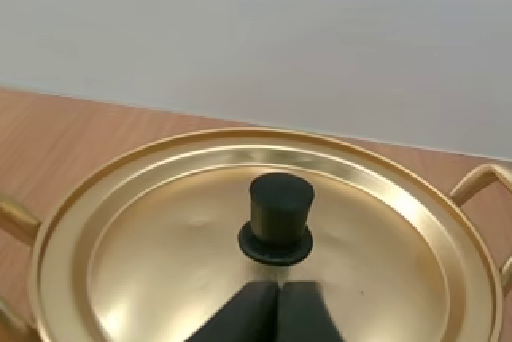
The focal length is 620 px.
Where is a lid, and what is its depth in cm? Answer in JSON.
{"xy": [142, 253], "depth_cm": 22.2}
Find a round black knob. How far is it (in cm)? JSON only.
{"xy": [277, 234], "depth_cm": 22.0}
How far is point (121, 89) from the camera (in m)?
0.421
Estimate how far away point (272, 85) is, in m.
0.420
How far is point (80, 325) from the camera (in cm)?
18.5
